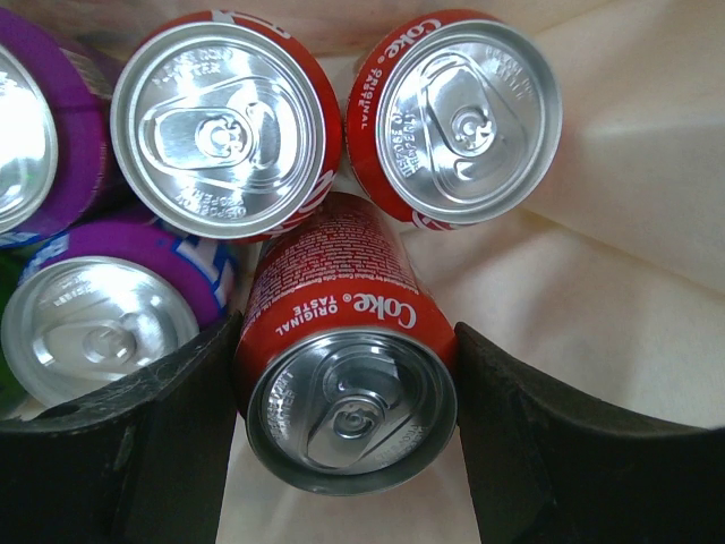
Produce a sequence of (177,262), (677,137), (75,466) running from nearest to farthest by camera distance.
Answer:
(75,466), (677,137), (177,262)

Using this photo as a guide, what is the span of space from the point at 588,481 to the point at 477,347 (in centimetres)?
5.8

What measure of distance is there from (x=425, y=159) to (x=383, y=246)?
29 mm

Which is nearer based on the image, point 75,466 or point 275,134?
point 75,466

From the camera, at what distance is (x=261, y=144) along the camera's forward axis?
117 millimetres

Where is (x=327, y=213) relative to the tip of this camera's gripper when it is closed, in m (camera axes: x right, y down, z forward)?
(-0.007, -0.041, 0.008)

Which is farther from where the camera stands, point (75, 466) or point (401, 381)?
point (401, 381)

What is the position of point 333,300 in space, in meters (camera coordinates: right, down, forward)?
(-0.005, 0.006, 0.108)

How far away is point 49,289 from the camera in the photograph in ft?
0.398

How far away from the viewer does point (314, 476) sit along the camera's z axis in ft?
0.390

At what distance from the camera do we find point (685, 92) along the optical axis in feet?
0.339

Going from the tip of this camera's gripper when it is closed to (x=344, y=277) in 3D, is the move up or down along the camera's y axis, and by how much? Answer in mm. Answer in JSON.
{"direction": "up", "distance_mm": 18}

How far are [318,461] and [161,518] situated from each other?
0.045 metres

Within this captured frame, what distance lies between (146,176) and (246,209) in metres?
0.027

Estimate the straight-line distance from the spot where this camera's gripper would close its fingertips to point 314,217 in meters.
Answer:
0.042

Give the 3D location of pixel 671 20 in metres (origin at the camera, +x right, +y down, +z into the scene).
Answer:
(0.090, -0.072, 0.125)

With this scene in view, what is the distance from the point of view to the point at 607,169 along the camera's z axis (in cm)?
12.5

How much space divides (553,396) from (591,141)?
8.0cm

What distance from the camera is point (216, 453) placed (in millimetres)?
108

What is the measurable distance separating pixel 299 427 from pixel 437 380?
3.7 cm

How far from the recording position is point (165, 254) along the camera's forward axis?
0.127 meters

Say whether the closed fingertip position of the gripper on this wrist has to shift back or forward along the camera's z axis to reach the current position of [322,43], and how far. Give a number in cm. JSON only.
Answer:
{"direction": "forward", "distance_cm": 3.6}

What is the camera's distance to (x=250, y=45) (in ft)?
0.361

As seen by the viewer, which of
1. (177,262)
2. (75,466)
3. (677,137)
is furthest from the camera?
(177,262)

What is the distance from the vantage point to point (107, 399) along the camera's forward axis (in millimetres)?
81

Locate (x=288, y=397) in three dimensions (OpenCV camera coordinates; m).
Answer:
(-0.016, 0.030, 0.110)

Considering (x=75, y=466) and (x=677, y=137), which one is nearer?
(x=75, y=466)
